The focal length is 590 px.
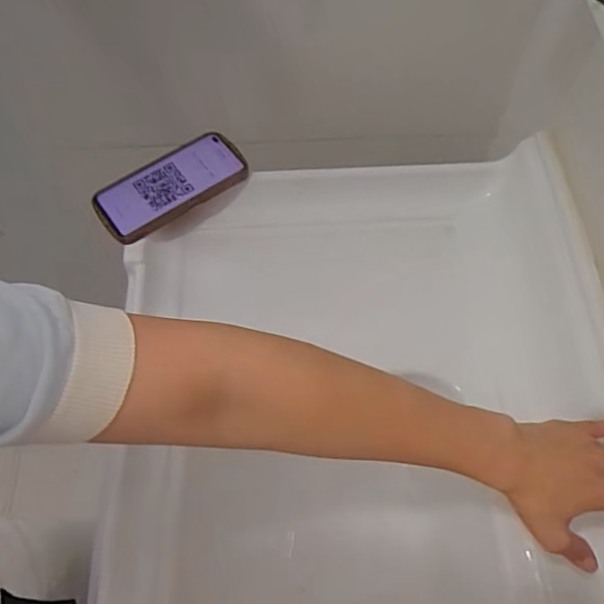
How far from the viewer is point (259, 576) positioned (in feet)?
2.00

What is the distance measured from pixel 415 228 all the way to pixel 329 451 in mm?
402

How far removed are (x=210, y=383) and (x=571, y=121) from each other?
533 millimetres

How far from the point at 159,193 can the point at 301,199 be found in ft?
0.53

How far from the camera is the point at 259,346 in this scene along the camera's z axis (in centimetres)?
32.4

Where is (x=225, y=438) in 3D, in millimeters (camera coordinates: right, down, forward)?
(-43, 77, 330)

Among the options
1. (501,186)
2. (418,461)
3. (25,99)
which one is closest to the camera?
(418,461)

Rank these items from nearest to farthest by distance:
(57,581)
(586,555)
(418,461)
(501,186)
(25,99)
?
1. (418,461)
2. (586,555)
3. (57,581)
4. (501,186)
5. (25,99)

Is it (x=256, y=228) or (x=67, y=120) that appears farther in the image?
(x=67, y=120)

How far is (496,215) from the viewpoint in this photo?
680 mm

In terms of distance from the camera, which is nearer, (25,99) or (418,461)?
(418,461)

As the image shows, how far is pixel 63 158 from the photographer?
85.9 cm

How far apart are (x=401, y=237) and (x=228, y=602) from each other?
438mm

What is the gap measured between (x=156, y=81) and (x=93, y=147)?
0.493ft

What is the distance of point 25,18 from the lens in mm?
697

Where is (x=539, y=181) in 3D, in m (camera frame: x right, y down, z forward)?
(0.268, -0.136, 0.662)

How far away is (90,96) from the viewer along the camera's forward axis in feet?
2.58

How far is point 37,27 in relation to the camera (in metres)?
0.71

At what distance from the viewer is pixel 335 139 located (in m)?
0.84

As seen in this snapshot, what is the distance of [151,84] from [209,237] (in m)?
0.25

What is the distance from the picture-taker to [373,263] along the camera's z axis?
69.7 cm

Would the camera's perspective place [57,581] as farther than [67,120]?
No

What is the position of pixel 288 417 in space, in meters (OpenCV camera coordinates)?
(-0.008, 0.064, 0.329)
